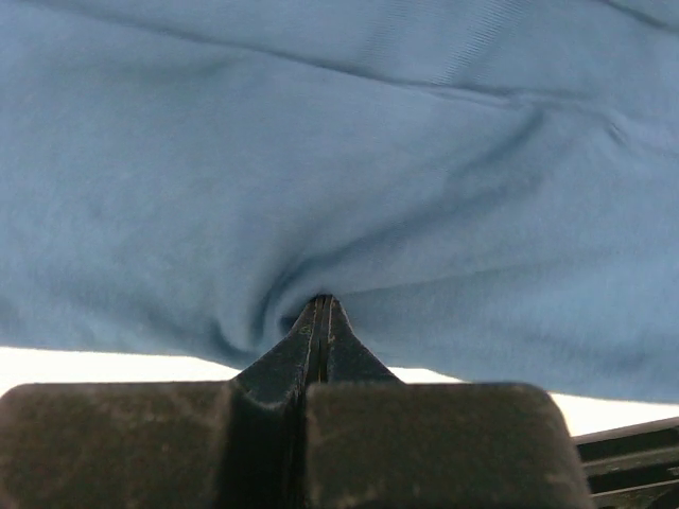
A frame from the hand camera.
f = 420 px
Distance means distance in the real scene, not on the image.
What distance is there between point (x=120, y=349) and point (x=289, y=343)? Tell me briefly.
8.5 cm
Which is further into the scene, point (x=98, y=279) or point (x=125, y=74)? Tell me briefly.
I'd go with point (x=98, y=279).
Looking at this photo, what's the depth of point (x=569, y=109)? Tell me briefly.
I'd estimate 12.4 cm.
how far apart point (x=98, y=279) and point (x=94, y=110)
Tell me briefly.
Roughly 5.4 cm.
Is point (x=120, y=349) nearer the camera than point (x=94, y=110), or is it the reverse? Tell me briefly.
Point (x=94, y=110) is in front.
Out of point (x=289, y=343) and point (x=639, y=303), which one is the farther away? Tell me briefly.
It would be point (x=639, y=303).
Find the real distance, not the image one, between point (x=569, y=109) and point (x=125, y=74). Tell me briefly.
It's about 13.0 cm.
